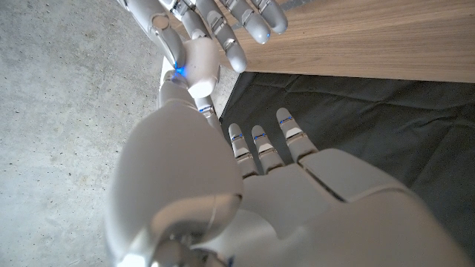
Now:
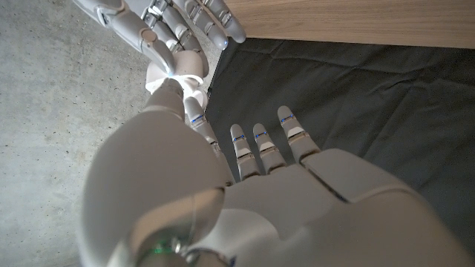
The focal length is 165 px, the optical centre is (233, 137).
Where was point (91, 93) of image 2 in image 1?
[105, 116]
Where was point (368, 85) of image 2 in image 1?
[398, 121]
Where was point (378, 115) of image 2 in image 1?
[414, 154]
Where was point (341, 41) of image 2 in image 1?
[361, 77]
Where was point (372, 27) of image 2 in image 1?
[399, 61]
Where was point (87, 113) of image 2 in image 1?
[97, 135]
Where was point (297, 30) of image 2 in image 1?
[314, 65]
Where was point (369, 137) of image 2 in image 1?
[406, 180]
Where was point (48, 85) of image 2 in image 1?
[65, 107]
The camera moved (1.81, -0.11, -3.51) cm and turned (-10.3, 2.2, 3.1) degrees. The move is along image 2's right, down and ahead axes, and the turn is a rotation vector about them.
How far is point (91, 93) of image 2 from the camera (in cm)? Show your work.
In image 1: (105, 116)
Lens distortion: small
With the camera's turn undone = (105, 116) rotated by (10.3, -2.2, -3.1) degrees = (88, 91)
Disparity in x = 88 − 91 = -3 px, too small to triangulate
Depth ≈ 64.2 cm
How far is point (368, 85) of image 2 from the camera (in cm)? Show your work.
In image 1: (398, 121)
Lens distortion: small
With the camera's turn undone = (398, 121) rotated by (10.3, -2.2, -3.1) degrees = (390, 82)
Disparity in x = 390 − 368 = 22 px
Pixels from centre = 390 − 233 = 157 px
Depth = (focal length × move right − pixels from centre × move ahead) / disparity = (165 × 1.81 − 157 × (-3.51)) / 22 = (298.65 − (-551.07)) / 22 = 849.72 / 22 = 38.6 cm
